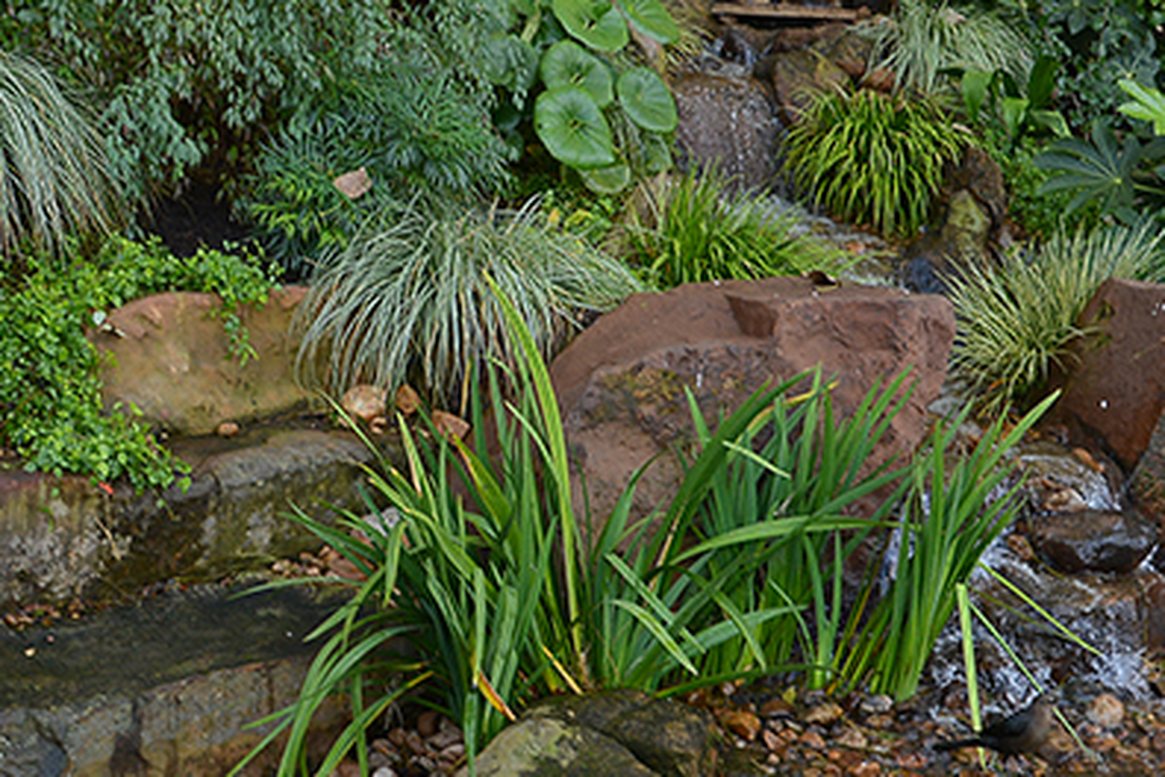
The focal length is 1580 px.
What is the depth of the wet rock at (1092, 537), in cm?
437.9
